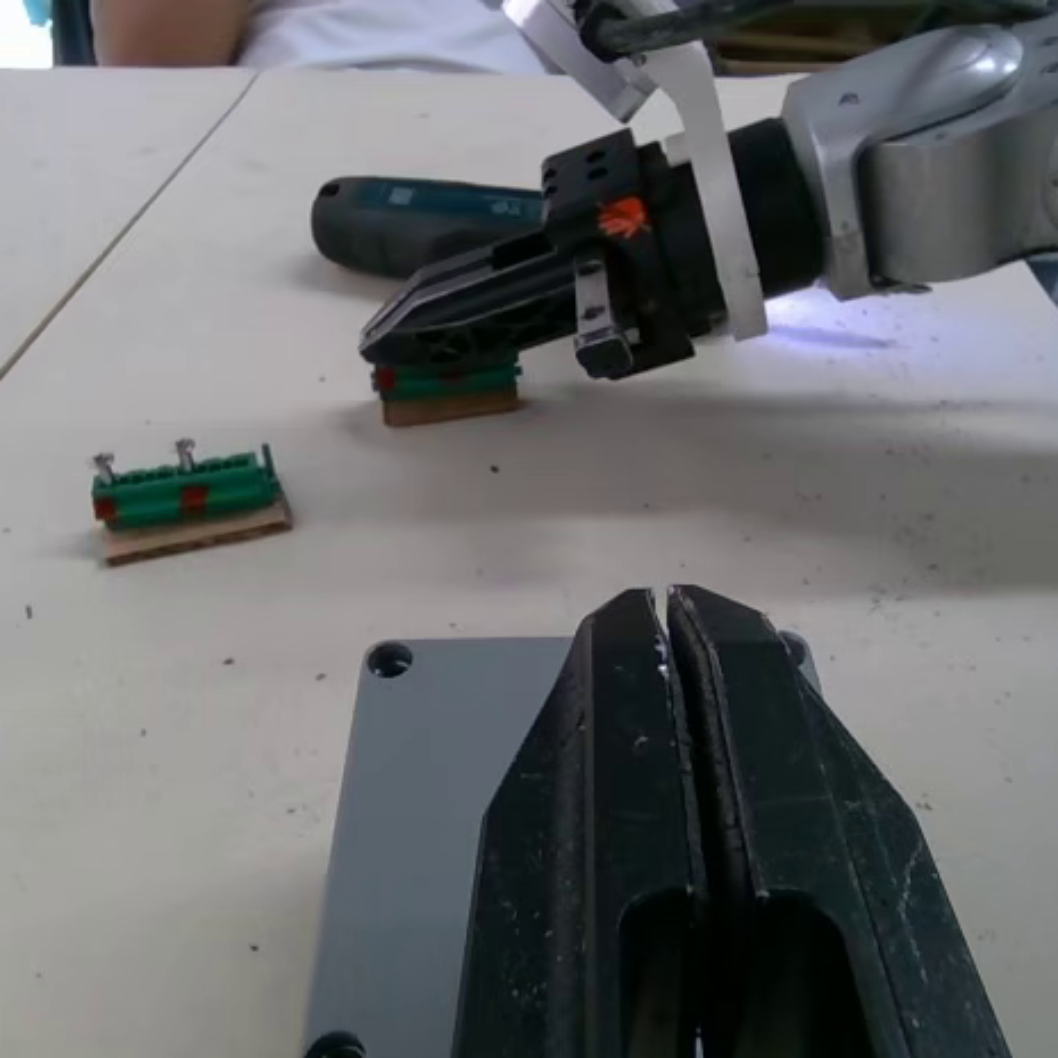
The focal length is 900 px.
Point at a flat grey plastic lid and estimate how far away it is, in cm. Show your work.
Position in the image: (406, 854)
Edge pixels: (357, 1042), (469, 639)
Size in pixels = √((469 - 357)² + (1042 - 639)²) = 418 px
Physical size ≈ 6.3 cm
Depth = focal length × physical size / size in pixels = 900 × 6.3 / 418 = 13.6 cm
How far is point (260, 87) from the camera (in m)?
0.528
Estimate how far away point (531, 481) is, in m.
0.269
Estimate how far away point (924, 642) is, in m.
0.227
